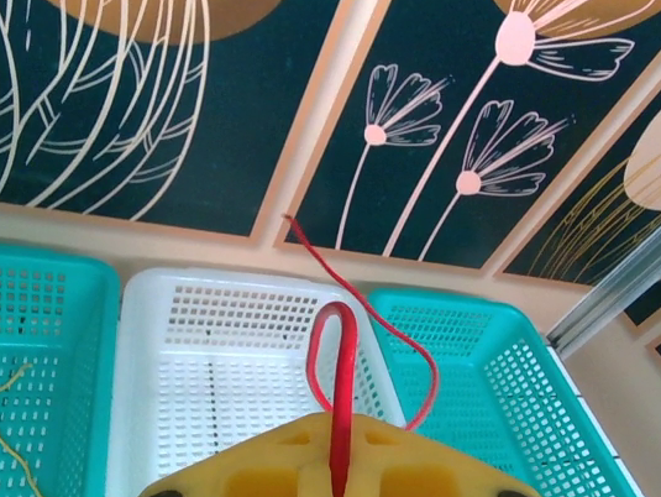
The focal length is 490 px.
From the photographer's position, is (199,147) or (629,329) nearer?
(199,147)

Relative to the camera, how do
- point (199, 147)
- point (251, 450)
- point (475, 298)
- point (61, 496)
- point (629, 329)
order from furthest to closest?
point (629, 329), point (475, 298), point (199, 147), point (61, 496), point (251, 450)

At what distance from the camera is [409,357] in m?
0.68

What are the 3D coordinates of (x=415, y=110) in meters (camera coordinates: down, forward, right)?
(-0.141, 0.506, 0.087)

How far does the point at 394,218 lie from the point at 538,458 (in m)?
0.35

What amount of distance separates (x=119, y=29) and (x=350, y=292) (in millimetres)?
365

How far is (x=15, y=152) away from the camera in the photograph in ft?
1.45

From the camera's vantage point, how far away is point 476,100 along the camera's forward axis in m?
0.51

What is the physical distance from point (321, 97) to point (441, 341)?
39.1 centimetres

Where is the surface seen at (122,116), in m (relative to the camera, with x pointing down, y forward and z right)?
(-0.119, 0.440, -0.188)

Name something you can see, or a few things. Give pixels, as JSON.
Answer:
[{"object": "red cable", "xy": [344, 334]}]

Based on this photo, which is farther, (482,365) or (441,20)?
(482,365)

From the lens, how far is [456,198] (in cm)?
60.9

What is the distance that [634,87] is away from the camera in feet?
1.79

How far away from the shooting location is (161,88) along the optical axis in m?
0.43

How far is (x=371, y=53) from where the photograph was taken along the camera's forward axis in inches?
17.80

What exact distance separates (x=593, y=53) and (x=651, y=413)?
0.56 metres

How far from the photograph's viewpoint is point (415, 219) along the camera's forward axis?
617mm
